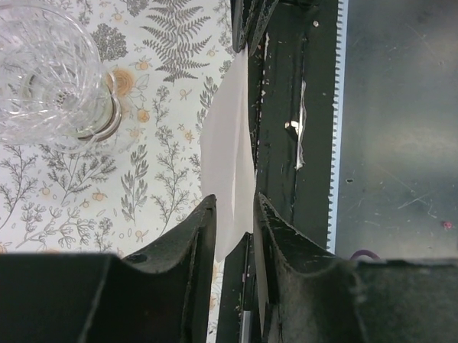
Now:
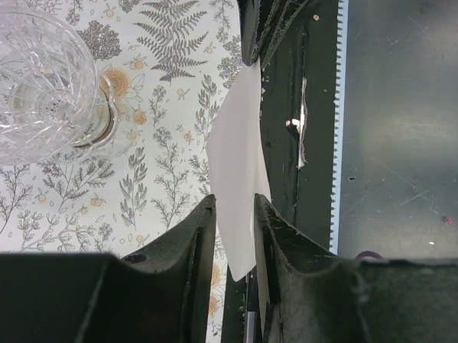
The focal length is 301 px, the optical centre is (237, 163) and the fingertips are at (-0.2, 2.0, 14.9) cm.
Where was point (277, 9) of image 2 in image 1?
out of view
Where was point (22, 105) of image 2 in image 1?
[30, 94]
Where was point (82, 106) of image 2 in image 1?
[86, 95]
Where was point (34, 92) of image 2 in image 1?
[42, 83]
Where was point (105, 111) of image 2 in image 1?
[108, 105]
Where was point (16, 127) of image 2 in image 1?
[23, 114]
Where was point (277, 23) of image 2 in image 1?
[260, 9]
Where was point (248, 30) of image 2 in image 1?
[236, 17]
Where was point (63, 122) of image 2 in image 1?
[67, 112]
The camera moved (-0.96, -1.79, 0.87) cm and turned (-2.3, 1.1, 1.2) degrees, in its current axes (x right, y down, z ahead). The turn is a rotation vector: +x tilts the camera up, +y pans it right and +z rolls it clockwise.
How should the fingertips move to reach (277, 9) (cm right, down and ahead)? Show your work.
Same point in image 1: out of view, so can't triangulate
Depth ≈ 13.0 cm
Right of the camera = (x − centre x) × depth ÷ focal length = (277 − 237) × 13.0 ÷ 301 = 1.7 cm
Down from the camera = (y − centre y) × depth ÷ focal length = (9 − 163) × 13.0 ÷ 301 = -6.7 cm
Offset = (right, down, depth) − fingertips = (1.7, -6.7, 13.0) − (-0.2, 2.0, 14.9) = (1.9, -8.7, -1.9) cm
Between the fingers? no
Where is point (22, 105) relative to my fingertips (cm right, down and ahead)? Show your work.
Same point in image 1: (30, 94)
Lens distortion: small
With the camera's turn undone = (30, 94) rotated by (2.3, -1.1, -1.2) degrees = (18, 85)
Parallax in y = 85 − 105 = -20 px
Pixels from centre = 85 − 163 = -78 px
Depth = (focal length × move down − pixels from centre × move ahead) ÷ parallax = (301 × (-1.79) − (-78) × 0.87) ÷ (-20) = (-538.79 − (-67.86)) ÷ (-20) = -470.93 ÷ (-20) = 23.5 cm
Right of the camera ≈ -17.0 cm
Down from the camera ≈ -4.7 cm
Offset = (right, down, depth) − fingertips = (-17.0, -4.7, 23.5) − (-0.2, 2.0, 14.9) = (-16.8, -6.7, 8.6) cm
Between the fingers? no
